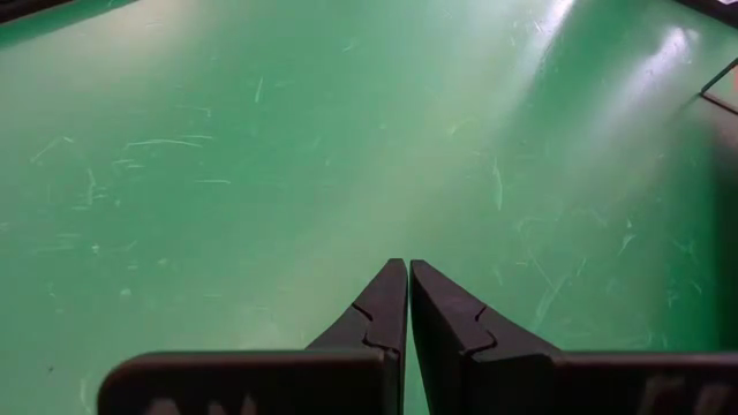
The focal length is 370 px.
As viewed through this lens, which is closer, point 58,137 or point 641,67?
point 58,137

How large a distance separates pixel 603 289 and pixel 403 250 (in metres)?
0.120

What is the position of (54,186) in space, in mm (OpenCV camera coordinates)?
(-154, -12, 179)

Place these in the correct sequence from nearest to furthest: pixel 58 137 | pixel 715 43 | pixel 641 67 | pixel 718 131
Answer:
1. pixel 58 137
2. pixel 718 131
3. pixel 641 67
4. pixel 715 43

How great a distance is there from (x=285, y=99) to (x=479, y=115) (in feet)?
0.462

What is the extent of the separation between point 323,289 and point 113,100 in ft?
0.550

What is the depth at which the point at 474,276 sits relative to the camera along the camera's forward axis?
20.0 cm

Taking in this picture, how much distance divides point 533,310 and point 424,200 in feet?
0.276

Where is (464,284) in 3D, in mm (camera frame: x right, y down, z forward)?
(48, 38, 197)

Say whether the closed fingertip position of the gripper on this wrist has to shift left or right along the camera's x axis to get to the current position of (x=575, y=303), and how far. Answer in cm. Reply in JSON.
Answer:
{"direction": "right", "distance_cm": 10.2}

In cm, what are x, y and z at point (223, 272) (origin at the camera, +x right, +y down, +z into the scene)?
(-6.9, 2.9, 17.3)

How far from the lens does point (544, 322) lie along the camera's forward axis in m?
0.193

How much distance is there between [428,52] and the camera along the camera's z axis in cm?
31.1

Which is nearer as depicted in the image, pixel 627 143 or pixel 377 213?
pixel 377 213

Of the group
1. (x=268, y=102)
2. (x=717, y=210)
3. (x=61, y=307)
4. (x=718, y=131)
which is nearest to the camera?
(x=61, y=307)

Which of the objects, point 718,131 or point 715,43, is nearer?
point 718,131

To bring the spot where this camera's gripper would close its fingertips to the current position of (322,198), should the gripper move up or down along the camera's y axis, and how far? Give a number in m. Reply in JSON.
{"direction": "up", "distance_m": 0.026}

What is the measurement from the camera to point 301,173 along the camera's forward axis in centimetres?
21.5

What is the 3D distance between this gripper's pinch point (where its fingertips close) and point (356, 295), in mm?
78

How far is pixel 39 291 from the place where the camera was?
152 millimetres

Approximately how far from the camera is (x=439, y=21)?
0.345 metres

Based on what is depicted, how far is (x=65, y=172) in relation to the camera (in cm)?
18.5

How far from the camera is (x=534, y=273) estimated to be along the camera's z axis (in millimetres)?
209

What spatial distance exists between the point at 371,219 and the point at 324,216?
26 mm

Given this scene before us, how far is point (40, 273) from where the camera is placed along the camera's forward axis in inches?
6.15

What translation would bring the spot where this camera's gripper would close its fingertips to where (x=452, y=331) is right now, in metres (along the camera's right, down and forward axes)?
(0.004, 0.002, -0.044)

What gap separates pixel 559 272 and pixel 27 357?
0.249 metres
